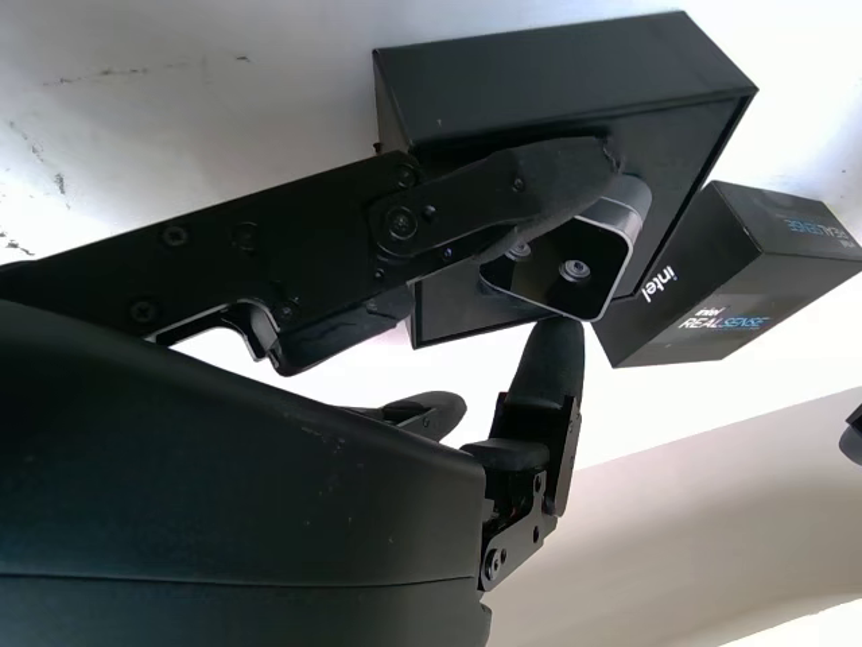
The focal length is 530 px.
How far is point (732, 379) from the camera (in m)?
0.520
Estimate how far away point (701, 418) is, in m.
0.649
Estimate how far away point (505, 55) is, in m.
0.128
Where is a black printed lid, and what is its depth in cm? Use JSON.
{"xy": [729, 270], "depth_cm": 21.0}
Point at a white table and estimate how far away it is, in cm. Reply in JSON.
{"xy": [162, 96], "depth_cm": 12.4}
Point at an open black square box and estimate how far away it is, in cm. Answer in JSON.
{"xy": [539, 96], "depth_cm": 11.9}
